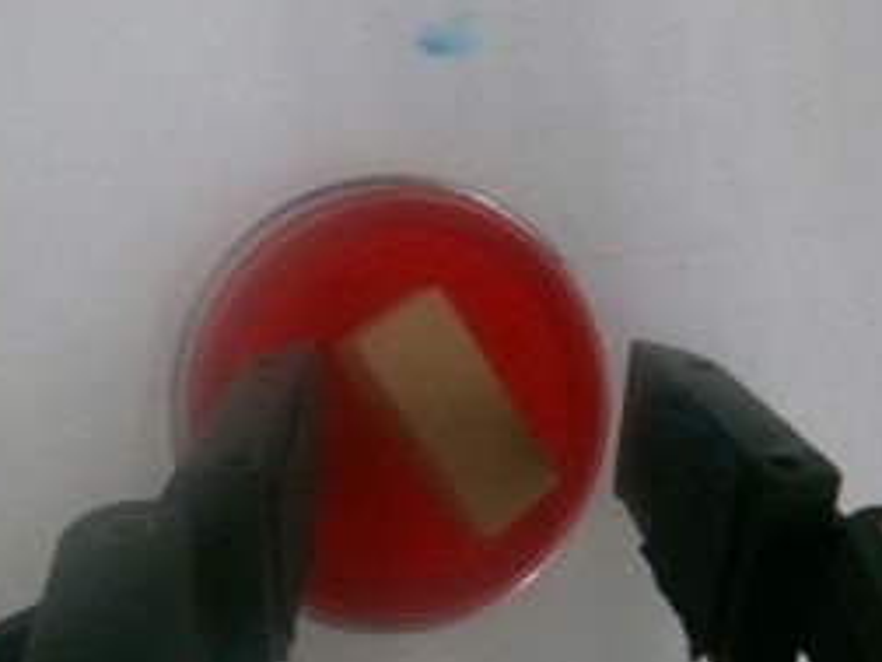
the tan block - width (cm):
1.6
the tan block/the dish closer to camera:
tan block
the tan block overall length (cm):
3.6
